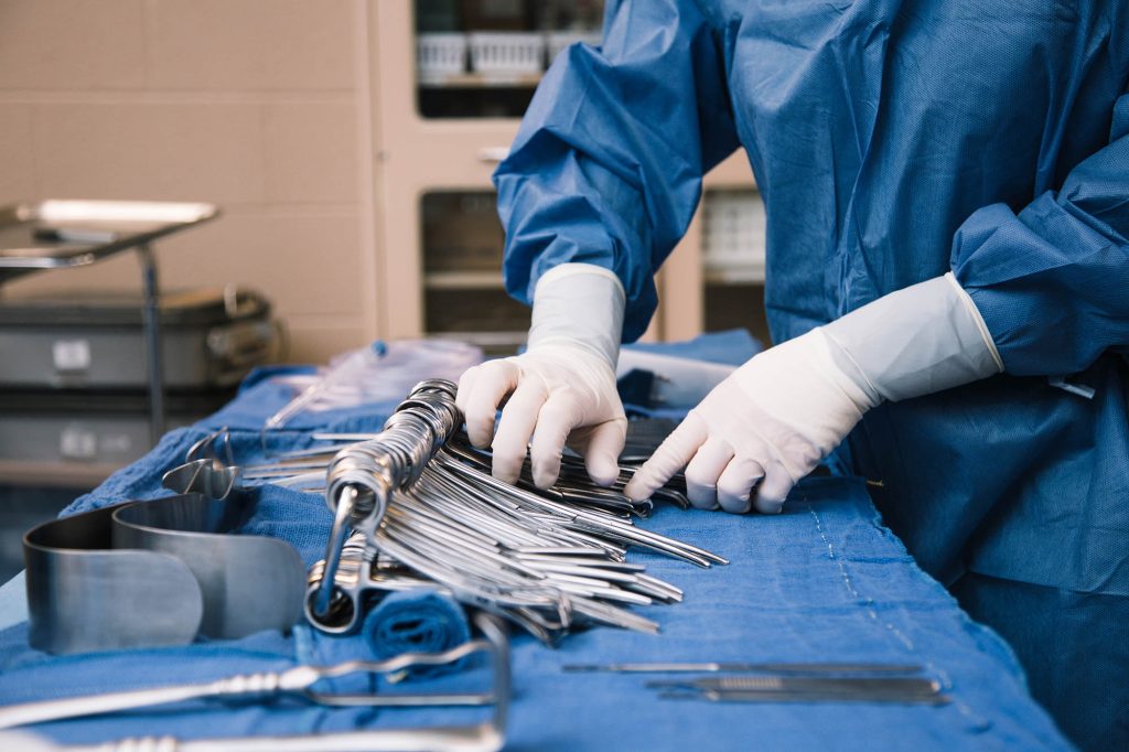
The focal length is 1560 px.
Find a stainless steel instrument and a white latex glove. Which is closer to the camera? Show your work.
Stainless steel instrument: pixel (744, 667), depth ≈ 75.5 cm
White latex glove: pixel (819, 396), depth ≈ 100.4 cm
Compare the depths: 75.5 < 100.4
Answer: stainless steel instrument
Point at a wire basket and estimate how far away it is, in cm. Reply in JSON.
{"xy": [507, 52], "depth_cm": 254.1}
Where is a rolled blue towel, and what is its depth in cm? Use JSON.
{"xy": [416, 626], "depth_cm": 76.7}
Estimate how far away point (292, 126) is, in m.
2.49
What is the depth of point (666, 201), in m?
1.22
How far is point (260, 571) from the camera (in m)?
0.79
